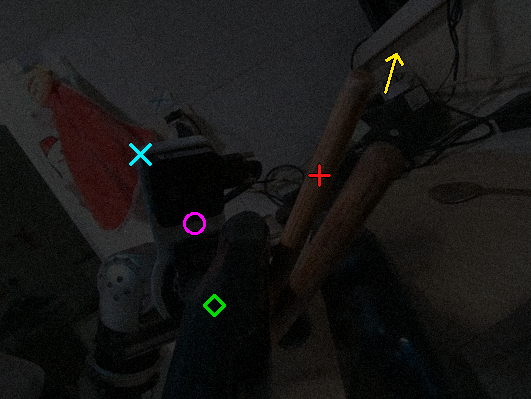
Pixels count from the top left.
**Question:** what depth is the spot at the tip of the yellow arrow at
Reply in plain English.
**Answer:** The camera is 745 mm from the spot at the tip of the yellow arrow.

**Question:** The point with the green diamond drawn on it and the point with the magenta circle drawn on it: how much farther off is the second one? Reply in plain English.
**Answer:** Roughly 149 mm.

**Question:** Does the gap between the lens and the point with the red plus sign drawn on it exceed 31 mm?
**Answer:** yes

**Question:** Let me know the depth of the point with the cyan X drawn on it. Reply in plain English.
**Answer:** I'd say 197 mm.

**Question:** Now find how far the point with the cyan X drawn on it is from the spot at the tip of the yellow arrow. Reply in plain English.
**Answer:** It comes to 721 mm.

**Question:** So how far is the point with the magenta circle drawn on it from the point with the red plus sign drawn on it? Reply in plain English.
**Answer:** Close to 152 mm.

